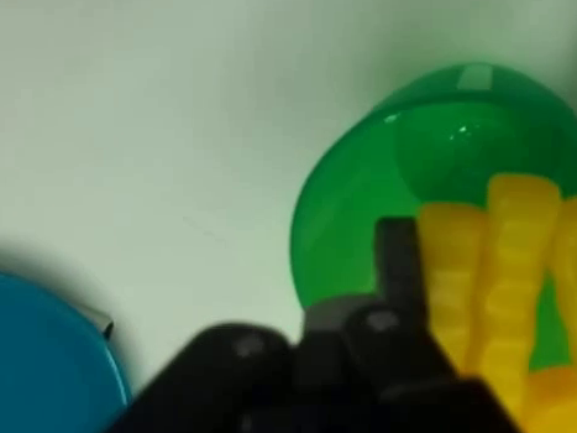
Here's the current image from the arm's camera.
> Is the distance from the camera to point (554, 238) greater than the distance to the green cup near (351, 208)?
no
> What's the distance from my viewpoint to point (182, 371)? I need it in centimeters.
11.6 centimeters
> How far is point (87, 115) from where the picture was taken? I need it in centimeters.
29.2 centimeters
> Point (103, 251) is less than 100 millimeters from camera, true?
no
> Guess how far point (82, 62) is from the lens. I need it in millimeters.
285 millimeters
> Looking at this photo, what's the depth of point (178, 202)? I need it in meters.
0.297 meters
